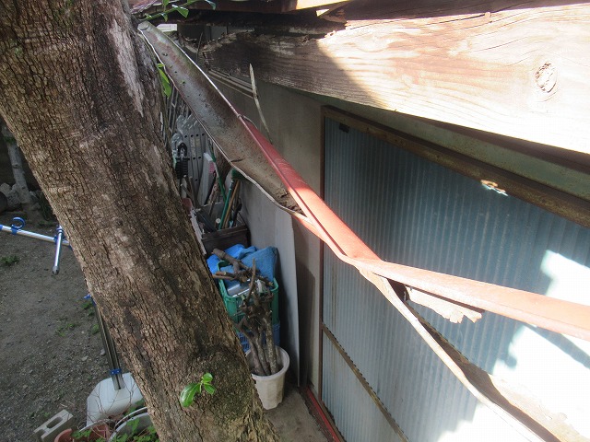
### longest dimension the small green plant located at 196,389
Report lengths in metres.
0.10 m

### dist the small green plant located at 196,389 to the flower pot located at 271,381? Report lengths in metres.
1.26 m

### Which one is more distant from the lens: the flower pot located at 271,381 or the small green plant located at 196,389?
the flower pot

